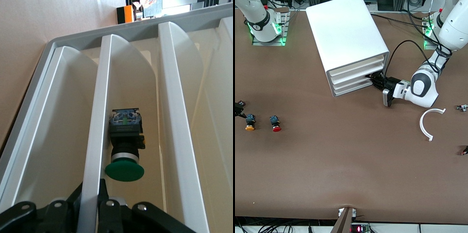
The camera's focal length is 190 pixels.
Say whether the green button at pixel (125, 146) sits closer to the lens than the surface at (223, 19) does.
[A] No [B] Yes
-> [B] Yes
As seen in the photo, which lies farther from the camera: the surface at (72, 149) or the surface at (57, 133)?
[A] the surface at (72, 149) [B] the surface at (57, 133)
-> [A] the surface at (72, 149)
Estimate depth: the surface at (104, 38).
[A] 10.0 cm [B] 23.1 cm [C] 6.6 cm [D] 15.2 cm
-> [B] 23.1 cm
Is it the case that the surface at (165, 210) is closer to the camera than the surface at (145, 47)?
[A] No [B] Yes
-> [A] No
